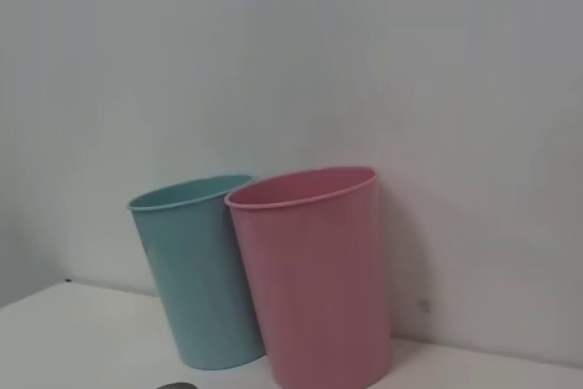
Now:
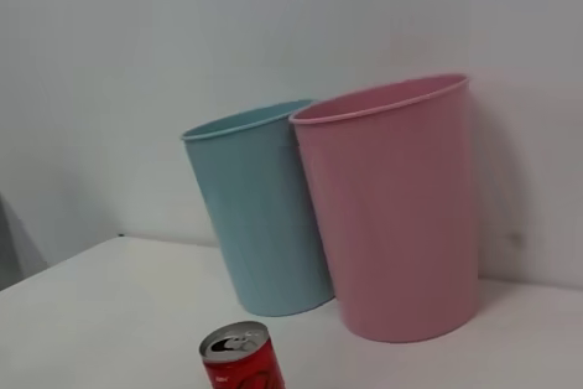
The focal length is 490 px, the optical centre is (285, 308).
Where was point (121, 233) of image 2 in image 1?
[68, 278]
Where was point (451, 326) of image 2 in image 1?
[366, 383]
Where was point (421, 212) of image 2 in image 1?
[336, 286]
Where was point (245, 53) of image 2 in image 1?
[190, 130]
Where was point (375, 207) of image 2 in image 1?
[297, 281]
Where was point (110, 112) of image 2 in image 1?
[61, 167]
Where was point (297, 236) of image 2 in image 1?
[233, 298]
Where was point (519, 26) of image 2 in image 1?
[417, 134]
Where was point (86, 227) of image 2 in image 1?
[31, 271]
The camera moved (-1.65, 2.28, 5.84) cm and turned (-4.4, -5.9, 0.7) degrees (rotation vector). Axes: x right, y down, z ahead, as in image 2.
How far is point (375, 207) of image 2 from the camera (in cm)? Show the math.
Same point in image 1: (297, 281)
Lens distortion: small
With the camera's turn undone = (297, 281) rotated by (4.4, 5.9, -0.7) degrees = (348, 242)
Disparity in y = 242 - 207 = 35 px
Pixels from centre = 242 - 308 = -66 px
Depth = (focal length * move down - pixels from centre * move ahead) / disparity = (490 * 2.28 - (-66) * 5.84) / 35 = (1117.2 - (-385.44)) / 35 = 1502.64 / 35 = 42.9 cm
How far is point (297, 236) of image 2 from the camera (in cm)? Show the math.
Same point in image 1: (233, 298)
Lens distortion: small
With the camera's turn undone = (233, 298) rotated by (4.4, 5.9, -0.7) degrees = (283, 261)
Disparity in y = 261 - 236 = 25 px
Pixels from centre = 261 - 308 = -47 px
Depth = (focal length * move down - pixels from centre * move ahead) / disparity = (490 * 2.28 - (-47) * 5.84) / 25 = (1117.2 - (-274.48)) / 25 = 1391.68 / 25 = 55.7 cm
